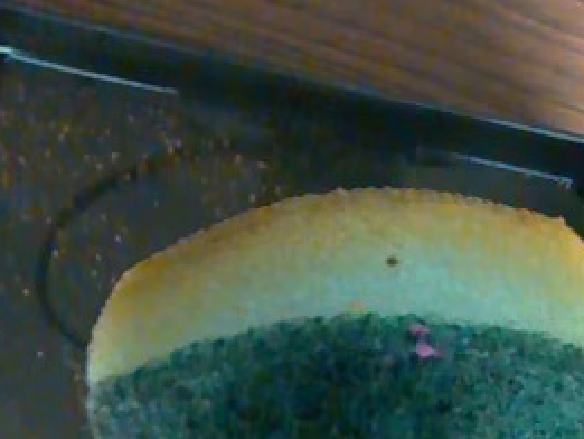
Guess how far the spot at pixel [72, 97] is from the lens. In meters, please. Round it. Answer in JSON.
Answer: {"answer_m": 0.18}
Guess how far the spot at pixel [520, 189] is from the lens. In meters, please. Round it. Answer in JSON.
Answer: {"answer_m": 0.17}
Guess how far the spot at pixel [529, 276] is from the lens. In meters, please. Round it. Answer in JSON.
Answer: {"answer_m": 0.07}
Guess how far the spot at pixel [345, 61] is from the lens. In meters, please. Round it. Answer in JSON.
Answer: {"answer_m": 0.18}
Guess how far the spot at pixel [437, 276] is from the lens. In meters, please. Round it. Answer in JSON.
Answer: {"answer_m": 0.06}
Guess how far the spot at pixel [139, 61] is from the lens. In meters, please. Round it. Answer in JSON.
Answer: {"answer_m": 0.16}
